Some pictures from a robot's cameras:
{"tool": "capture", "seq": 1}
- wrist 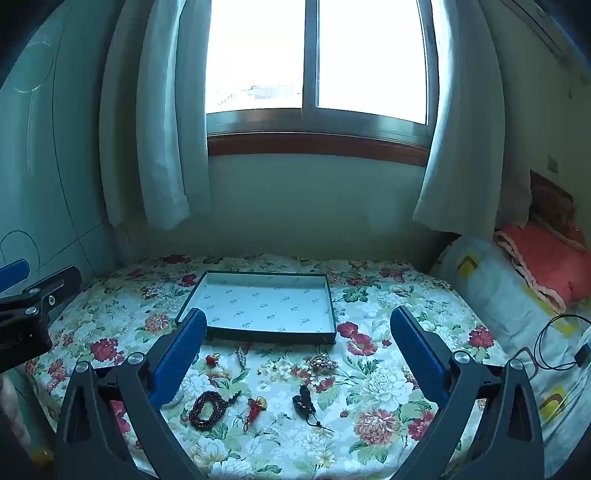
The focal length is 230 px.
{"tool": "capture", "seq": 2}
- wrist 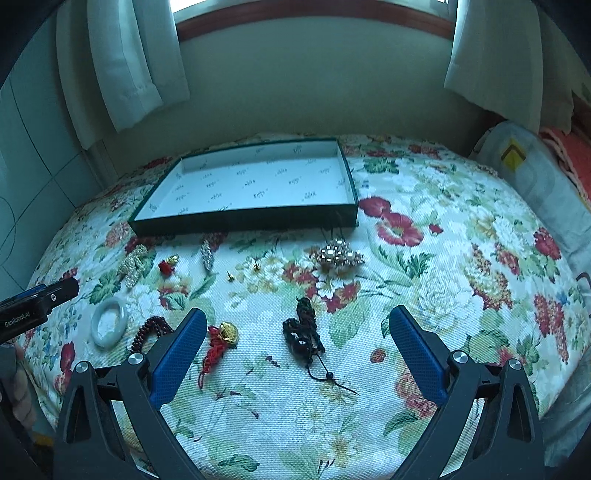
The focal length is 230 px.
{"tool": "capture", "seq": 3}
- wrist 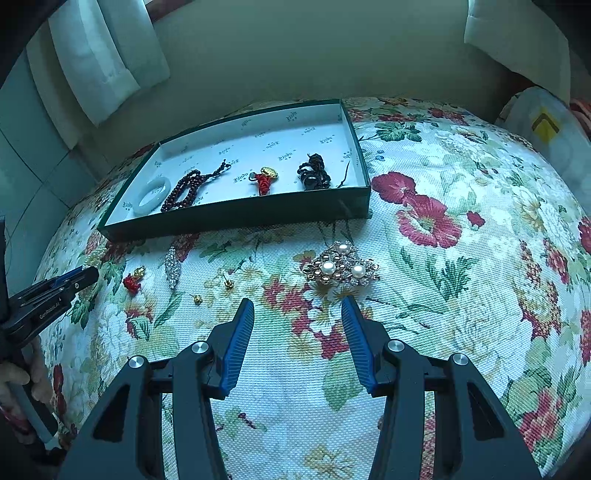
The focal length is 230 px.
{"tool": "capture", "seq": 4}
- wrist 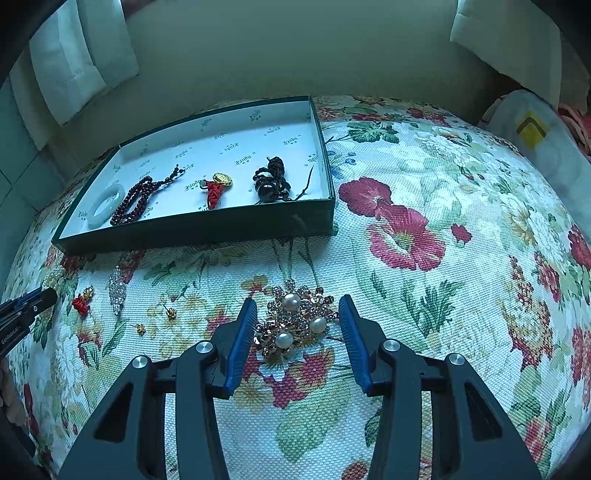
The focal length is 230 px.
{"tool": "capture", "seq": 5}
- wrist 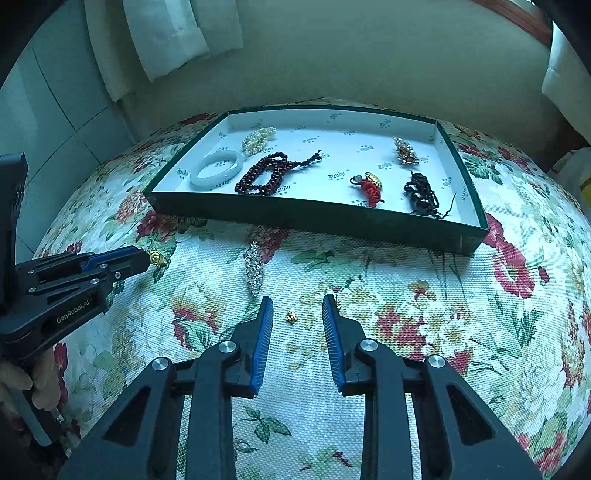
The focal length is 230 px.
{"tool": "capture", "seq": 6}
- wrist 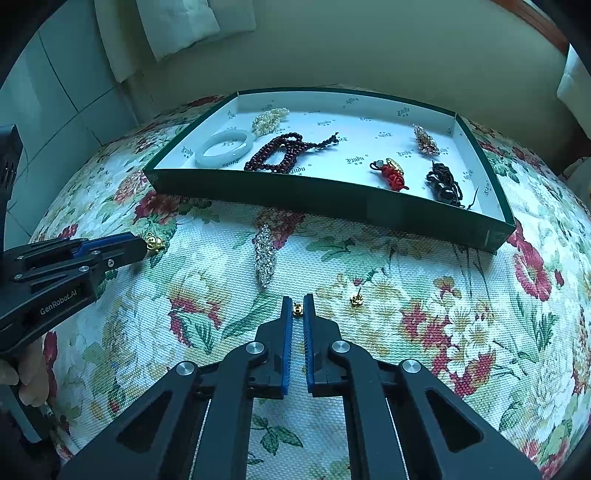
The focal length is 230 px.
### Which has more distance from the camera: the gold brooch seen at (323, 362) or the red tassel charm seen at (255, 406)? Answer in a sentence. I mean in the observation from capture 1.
The gold brooch is further.

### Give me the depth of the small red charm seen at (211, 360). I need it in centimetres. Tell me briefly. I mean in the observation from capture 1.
Maybe 36.2 cm.

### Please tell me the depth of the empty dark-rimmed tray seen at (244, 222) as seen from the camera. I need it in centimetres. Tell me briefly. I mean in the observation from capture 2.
Looks like 27.2 cm.

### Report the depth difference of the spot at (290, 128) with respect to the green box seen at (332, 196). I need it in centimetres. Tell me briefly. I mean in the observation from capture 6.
Around 10.5 cm, I think.

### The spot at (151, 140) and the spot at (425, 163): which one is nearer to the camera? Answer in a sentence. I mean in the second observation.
The closer one is the spot at (425, 163).

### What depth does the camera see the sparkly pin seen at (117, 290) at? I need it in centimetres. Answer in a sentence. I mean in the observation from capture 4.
The camera is 14.0 cm from the sparkly pin seen at (117, 290).

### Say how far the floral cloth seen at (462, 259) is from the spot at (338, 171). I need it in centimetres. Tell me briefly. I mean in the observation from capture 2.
~23.7 cm

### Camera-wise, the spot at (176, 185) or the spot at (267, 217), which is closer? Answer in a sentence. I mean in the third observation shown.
The spot at (267, 217) sits closer.

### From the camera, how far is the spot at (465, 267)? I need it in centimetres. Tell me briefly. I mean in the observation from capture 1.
61.9 cm, roughly.

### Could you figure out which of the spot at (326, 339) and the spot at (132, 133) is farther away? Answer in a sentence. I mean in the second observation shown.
I think the spot at (132, 133).

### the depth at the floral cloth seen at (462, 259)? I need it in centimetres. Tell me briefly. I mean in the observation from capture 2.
22.2 cm or so.

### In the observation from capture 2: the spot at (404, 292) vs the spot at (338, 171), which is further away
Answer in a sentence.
That would be the spot at (338, 171).

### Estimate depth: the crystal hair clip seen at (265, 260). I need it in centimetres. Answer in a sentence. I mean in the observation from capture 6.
I'd estimate 14.2 cm.

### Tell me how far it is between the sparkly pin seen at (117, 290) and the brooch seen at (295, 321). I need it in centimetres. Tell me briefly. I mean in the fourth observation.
Looks like 14.8 cm.

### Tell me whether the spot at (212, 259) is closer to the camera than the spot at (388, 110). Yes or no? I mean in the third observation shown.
yes

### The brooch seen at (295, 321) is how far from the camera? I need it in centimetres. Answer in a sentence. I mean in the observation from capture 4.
I'd say 11.9 cm.

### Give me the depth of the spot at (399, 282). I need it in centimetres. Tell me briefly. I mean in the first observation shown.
Roughly 63.1 cm from the viewpoint.

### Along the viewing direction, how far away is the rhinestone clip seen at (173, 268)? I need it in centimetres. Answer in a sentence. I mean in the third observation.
The depth is 18.4 cm.

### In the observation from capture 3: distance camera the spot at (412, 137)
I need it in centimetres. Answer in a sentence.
It's about 25.6 cm away.

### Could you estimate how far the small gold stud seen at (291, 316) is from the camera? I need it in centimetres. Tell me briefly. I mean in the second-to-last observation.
Approximately 14.5 cm.

